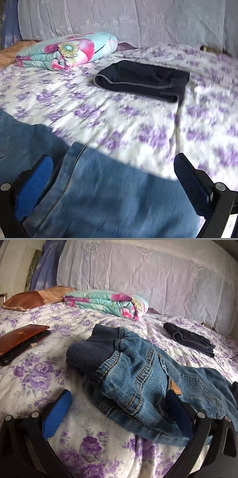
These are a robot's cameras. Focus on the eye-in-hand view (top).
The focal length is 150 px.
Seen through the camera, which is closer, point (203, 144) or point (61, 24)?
point (203, 144)

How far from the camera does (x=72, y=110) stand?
347 millimetres

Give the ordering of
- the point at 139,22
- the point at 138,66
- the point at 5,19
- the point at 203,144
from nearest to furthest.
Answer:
the point at 203,144 < the point at 138,66 < the point at 139,22 < the point at 5,19

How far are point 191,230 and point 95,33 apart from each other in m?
0.890

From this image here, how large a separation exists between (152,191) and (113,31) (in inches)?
35.19

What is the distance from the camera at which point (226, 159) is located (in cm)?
22.0

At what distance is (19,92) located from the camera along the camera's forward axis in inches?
15.35

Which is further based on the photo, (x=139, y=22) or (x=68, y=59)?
(x=139, y=22)

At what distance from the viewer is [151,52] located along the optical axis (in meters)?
0.701

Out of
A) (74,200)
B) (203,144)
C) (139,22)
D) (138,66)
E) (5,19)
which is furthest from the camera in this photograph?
(5,19)

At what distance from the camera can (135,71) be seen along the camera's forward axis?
470 mm

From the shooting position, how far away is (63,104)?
36.8cm

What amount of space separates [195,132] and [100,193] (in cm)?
23.4

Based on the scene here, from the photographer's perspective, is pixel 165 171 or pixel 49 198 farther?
pixel 165 171

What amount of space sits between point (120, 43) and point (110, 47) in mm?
116

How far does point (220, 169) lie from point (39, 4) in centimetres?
134.8

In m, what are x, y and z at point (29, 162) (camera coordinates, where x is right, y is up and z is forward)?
(-0.128, -0.063, 0.186)

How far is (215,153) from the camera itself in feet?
0.775

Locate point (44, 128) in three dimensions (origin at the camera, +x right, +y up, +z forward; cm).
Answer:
(-12.4, -1.6, 23.1)

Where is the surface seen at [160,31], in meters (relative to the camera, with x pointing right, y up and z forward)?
(0.225, 0.463, 0.688)

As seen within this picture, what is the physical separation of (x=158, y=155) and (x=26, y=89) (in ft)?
1.380

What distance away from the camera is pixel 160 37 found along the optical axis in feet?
2.309

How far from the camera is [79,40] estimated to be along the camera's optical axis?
2.045ft
